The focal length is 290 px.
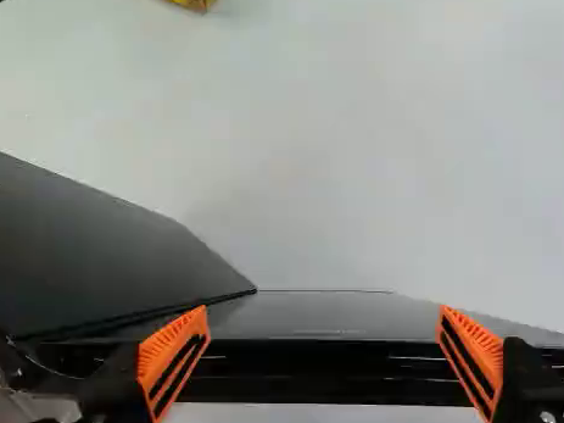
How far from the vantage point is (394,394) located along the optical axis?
190 millimetres

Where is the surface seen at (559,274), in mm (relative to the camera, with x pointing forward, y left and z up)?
(867, -957, -212)

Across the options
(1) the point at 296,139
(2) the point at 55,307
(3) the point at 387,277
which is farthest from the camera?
(1) the point at 296,139

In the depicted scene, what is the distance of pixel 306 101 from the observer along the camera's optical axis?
113.6cm

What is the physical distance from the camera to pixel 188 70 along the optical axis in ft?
4.048

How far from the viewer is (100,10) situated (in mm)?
1359

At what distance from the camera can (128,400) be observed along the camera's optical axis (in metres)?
0.113

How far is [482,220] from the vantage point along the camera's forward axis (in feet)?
3.110

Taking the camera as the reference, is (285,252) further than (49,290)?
Yes

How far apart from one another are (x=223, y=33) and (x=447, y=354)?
1371 millimetres

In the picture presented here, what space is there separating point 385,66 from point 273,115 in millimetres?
459

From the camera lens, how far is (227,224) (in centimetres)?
107.1

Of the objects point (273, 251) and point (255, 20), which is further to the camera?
point (255, 20)

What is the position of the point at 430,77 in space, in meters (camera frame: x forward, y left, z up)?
(1.092, -0.557, 0.499)

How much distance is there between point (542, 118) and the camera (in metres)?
0.997

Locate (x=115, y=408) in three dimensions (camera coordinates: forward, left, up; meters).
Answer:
(0.109, 0.063, -0.074)

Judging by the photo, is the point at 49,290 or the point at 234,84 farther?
the point at 234,84

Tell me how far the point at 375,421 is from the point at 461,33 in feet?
4.719

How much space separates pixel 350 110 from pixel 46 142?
1152mm

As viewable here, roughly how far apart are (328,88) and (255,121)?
0.298 metres

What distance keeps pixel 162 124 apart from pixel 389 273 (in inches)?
39.06

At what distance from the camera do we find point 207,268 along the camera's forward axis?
0.758 meters

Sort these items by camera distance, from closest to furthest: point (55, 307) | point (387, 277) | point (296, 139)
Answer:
1. point (55, 307)
2. point (387, 277)
3. point (296, 139)
